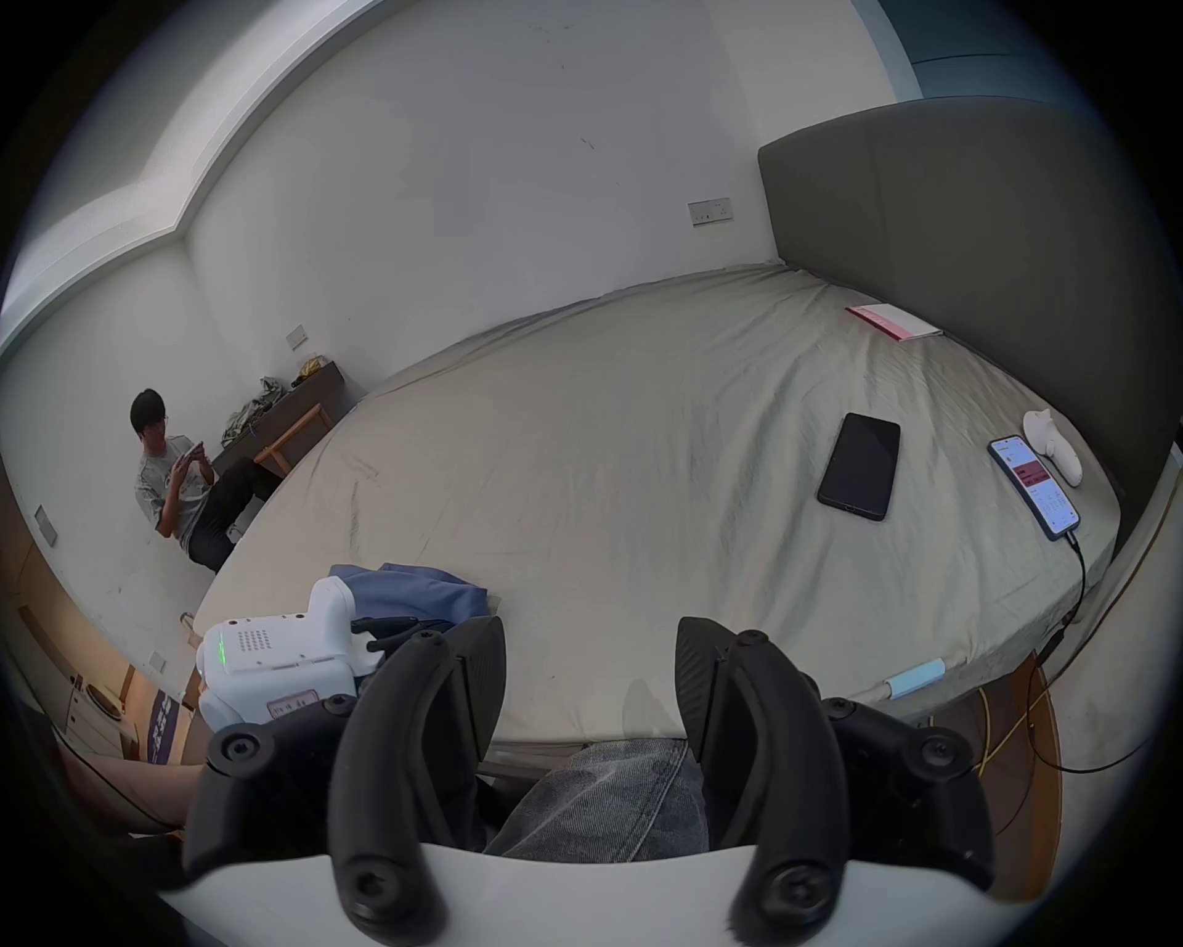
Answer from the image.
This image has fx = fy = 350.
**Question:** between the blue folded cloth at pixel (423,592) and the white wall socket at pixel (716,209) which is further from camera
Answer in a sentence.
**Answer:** The white wall socket sits farther back.

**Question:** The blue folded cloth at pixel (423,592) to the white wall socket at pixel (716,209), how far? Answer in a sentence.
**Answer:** They're about 153.3 centimeters apart.

